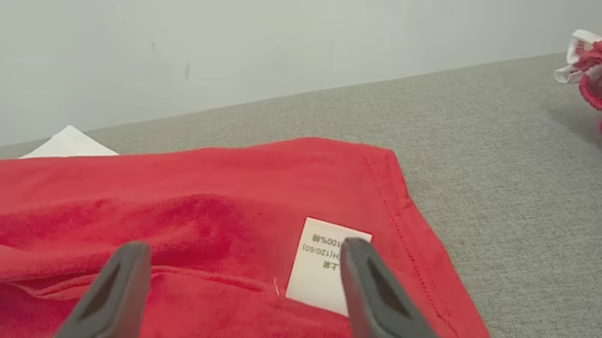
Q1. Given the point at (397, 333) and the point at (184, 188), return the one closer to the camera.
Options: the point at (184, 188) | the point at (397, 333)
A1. the point at (397, 333)

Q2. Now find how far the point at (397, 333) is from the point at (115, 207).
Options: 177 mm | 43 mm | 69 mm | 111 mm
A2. 177 mm

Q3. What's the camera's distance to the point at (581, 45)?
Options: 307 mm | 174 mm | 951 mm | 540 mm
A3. 307 mm

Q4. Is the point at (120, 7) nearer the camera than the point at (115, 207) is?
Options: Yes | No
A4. No

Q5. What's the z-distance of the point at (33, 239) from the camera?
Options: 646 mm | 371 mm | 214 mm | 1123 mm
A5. 214 mm

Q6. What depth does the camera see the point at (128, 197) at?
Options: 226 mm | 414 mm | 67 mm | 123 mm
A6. 226 mm

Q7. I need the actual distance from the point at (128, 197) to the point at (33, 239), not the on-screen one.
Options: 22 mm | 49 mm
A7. 49 mm

